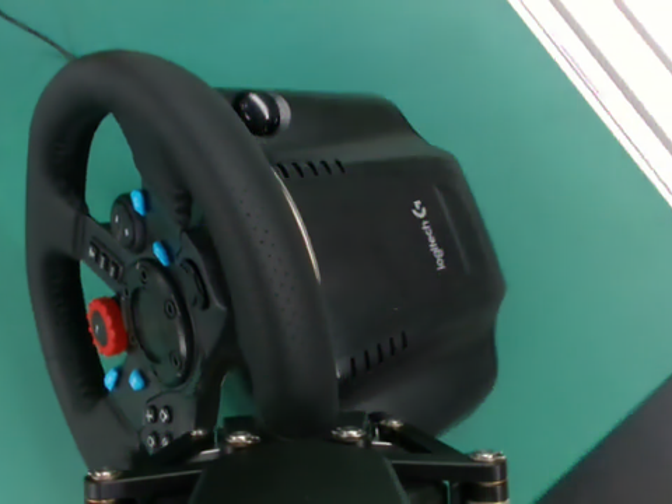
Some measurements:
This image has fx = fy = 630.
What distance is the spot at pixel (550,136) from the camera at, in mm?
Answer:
About 500mm.
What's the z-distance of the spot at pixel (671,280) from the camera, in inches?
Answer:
About 19in.
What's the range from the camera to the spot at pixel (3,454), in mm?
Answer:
About 481mm.
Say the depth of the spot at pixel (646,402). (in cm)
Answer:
About 48cm.
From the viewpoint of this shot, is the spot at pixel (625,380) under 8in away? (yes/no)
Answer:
No.
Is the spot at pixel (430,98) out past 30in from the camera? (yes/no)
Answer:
No.
